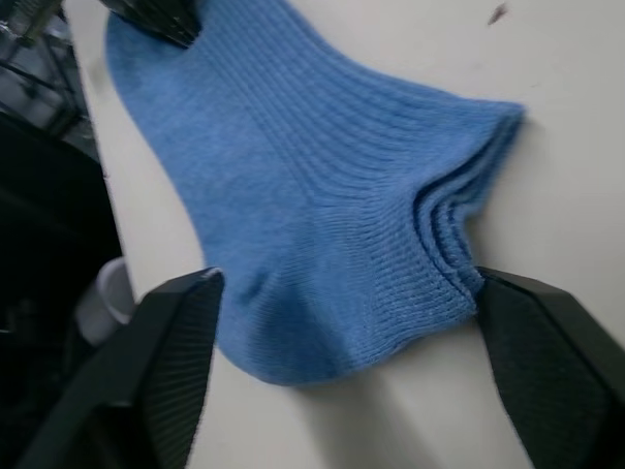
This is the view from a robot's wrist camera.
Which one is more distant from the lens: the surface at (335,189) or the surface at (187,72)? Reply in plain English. the surface at (187,72)
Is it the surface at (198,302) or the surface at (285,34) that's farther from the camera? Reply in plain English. I'd go with the surface at (285,34).
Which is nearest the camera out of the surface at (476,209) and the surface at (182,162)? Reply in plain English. Closer: the surface at (476,209)
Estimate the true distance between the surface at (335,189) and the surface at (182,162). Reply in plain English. About 76 mm, straight-line.
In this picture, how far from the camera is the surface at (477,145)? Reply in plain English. 97 mm from the camera.
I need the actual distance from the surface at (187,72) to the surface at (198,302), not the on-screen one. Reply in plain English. Estimated: 140 mm.
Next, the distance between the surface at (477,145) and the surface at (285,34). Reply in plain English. Somewhere around 96 mm.
